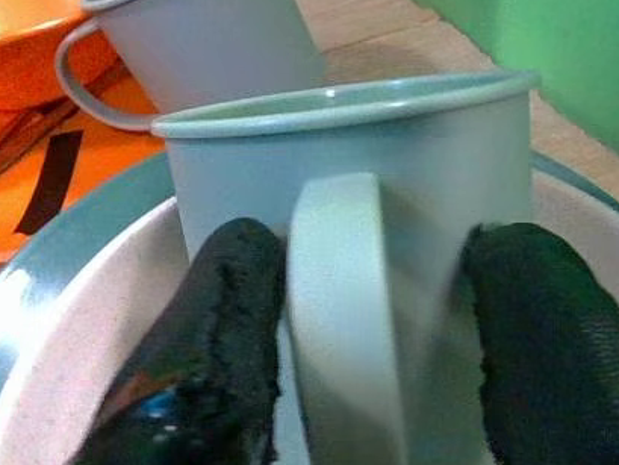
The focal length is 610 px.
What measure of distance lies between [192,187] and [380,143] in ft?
0.15

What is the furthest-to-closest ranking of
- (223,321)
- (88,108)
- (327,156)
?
(88,108) → (327,156) → (223,321)

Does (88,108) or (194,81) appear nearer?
(194,81)

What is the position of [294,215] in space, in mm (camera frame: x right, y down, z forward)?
(-2, -2, 88)

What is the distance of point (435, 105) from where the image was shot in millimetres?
95

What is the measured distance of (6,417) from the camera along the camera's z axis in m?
0.13

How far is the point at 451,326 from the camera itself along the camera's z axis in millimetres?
102

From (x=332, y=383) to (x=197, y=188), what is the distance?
55mm

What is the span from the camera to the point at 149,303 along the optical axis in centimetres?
15.9

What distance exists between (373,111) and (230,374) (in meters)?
0.04

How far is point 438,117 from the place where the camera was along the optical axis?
9.5cm

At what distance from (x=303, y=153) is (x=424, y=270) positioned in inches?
1.08

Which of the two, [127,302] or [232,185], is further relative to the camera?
[127,302]

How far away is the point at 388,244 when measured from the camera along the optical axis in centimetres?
9.6

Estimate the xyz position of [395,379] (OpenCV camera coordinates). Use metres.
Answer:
(0.011, 0.019, 0.078)

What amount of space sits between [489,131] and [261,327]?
0.174 feet

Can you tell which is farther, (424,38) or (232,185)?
(424,38)

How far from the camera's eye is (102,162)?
0.29m

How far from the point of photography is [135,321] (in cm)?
15.8

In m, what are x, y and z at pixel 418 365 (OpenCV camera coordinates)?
(0.018, 0.022, 0.101)

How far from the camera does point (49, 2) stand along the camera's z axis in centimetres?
35.1

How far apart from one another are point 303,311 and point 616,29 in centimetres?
18.8

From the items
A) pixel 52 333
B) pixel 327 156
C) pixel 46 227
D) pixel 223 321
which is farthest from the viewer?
pixel 46 227
